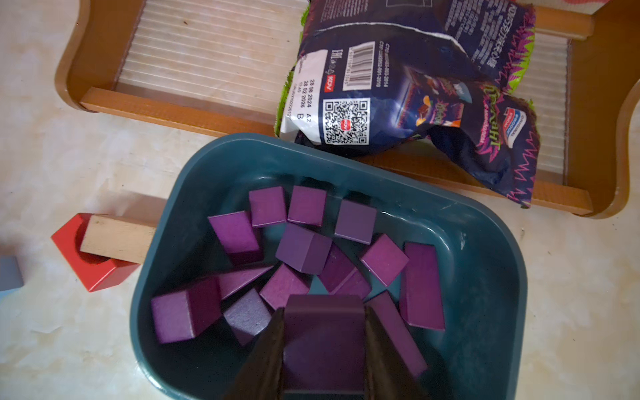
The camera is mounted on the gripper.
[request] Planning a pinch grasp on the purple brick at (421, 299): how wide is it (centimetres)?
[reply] 3.3 cm
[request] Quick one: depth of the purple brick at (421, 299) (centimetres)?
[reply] 18.7 cm
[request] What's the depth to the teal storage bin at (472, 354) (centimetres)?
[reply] 16.7 cm
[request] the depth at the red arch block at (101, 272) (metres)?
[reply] 0.183 m
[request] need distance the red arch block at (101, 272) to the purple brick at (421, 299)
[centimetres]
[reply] 26.4 cm
